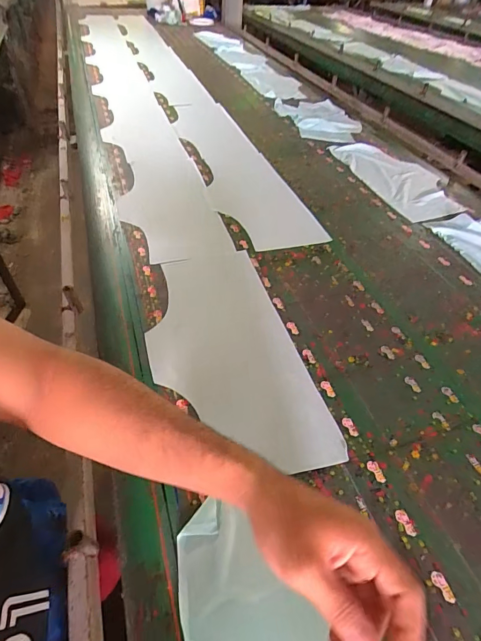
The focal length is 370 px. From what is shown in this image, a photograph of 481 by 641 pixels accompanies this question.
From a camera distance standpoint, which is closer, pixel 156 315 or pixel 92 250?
pixel 156 315

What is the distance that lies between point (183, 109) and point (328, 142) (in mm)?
773

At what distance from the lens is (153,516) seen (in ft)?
1.656

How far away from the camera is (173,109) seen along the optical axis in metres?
1.803

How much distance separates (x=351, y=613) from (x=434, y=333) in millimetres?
649

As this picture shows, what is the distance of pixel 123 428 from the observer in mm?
334

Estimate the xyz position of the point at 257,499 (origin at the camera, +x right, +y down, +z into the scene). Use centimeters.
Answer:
(1.3, 13.8, 28.8)

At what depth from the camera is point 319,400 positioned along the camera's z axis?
2.088ft

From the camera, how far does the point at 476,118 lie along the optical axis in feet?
6.339

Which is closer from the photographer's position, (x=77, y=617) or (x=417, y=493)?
(x=77, y=617)

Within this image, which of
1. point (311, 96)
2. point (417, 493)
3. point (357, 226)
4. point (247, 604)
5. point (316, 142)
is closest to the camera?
point (247, 604)

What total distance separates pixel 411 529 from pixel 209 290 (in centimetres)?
55.5

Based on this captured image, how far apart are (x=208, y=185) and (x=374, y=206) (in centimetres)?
53.2

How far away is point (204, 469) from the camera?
1.025 feet

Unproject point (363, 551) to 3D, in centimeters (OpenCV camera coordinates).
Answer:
(8.3, 15.7, 25.3)

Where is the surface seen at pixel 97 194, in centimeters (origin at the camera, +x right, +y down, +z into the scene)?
(-43.5, -38.3, 113.4)

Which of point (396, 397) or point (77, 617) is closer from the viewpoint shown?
point (77, 617)

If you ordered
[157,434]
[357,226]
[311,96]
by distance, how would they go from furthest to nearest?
[311,96]
[357,226]
[157,434]

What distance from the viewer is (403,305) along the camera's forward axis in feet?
2.738

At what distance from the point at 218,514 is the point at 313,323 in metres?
0.421

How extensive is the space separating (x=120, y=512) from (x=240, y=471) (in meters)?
0.315

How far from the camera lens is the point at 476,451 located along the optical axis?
23.56 inches

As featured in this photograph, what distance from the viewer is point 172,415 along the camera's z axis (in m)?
0.339
